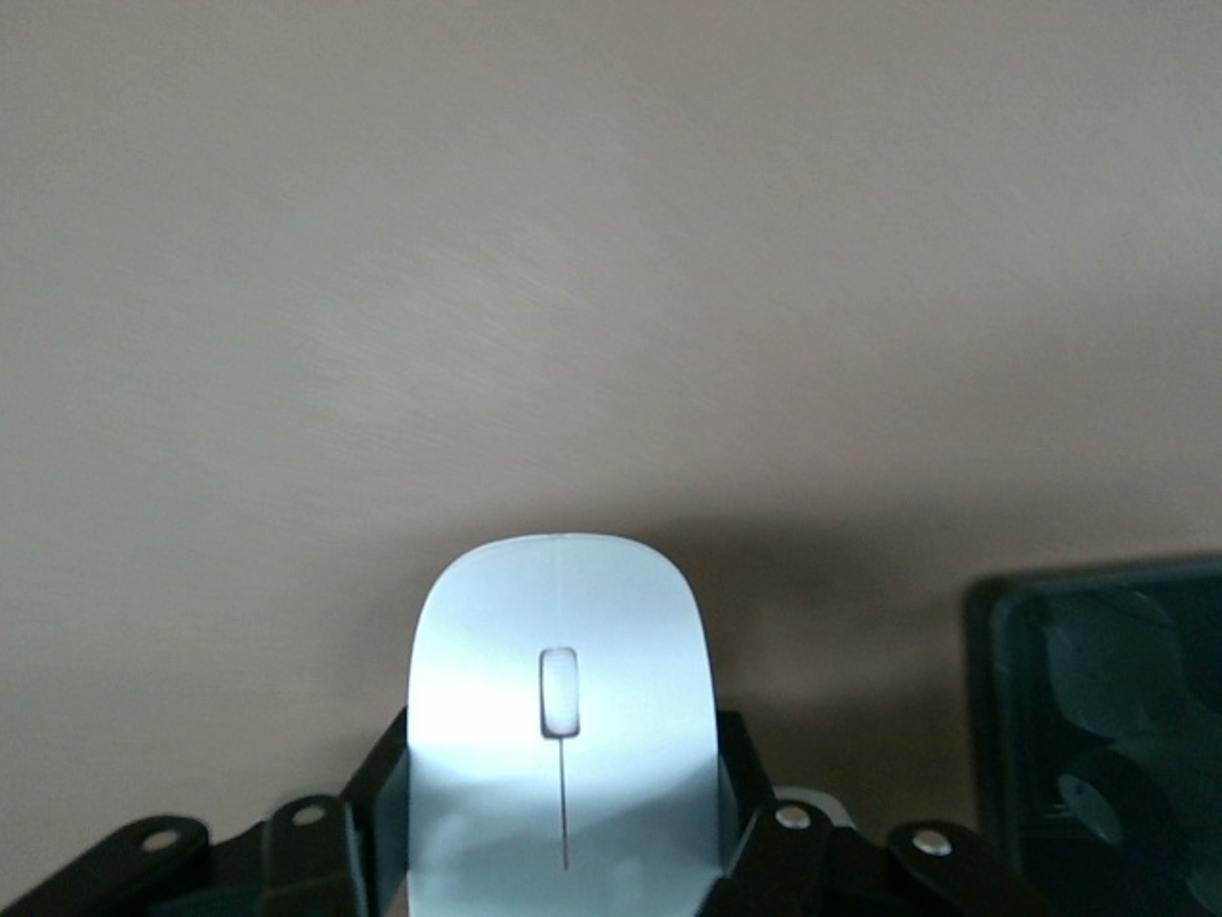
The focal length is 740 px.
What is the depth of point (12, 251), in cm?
16.5
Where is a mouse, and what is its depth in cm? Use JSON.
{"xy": [562, 707], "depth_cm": 13.7}
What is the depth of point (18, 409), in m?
0.166
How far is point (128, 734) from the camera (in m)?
0.168
